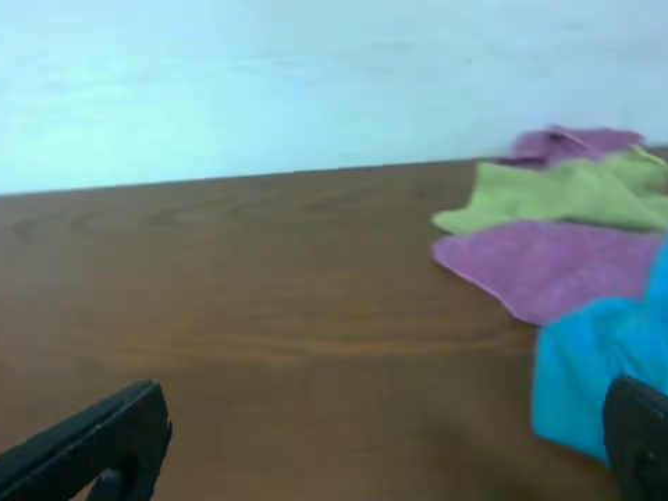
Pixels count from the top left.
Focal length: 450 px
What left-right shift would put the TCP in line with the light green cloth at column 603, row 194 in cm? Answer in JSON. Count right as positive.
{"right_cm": 20.5}
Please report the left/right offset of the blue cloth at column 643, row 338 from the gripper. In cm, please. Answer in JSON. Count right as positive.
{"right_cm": 14.9}
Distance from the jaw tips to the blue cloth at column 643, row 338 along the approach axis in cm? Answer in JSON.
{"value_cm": 13.9}
